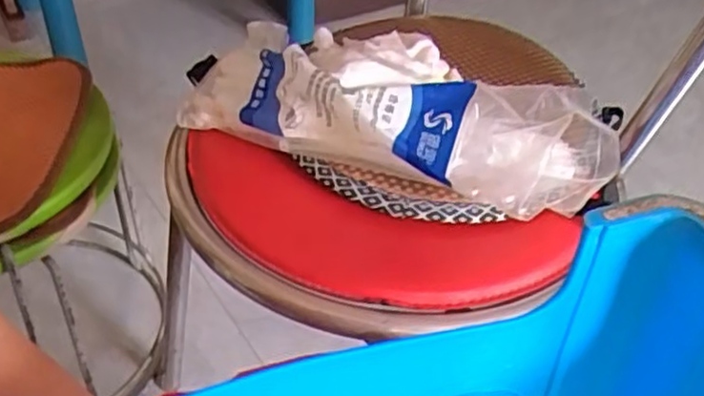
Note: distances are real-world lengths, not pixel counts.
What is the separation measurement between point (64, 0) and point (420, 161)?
2.976 ft

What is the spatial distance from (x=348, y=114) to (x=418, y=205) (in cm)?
9.0

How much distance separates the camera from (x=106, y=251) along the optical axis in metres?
1.087

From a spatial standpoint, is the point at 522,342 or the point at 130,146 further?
the point at 130,146

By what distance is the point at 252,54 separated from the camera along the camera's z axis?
0.600 m

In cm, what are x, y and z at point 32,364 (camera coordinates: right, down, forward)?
(-13.6, 7.1, 30.8)

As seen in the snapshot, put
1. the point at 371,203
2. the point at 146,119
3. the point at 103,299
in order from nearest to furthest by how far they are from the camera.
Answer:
the point at 371,203
the point at 103,299
the point at 146,119

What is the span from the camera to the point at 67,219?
68.9 cm

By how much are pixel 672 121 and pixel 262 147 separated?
1089 mm

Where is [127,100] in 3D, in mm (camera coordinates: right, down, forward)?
(-420, -182, 1354)

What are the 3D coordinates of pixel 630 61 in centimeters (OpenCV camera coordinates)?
(61.0, -29.9, 159.3)

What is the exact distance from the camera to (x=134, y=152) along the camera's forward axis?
4.313 feet

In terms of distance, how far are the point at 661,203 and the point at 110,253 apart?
953 millimetres

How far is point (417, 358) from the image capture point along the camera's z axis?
283 millimetres

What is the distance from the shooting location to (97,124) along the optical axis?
0.761m

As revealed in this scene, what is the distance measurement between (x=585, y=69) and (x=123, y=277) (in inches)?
42.32

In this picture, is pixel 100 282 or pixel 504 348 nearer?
pixel 504 348

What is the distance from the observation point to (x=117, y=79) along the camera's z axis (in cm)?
135.5

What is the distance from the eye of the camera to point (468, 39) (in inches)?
29.26

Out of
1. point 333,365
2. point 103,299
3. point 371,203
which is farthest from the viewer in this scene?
point 103,299

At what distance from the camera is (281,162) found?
0.606m

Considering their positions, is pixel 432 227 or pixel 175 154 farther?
pixel 175 154

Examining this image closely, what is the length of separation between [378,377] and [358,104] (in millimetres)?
281
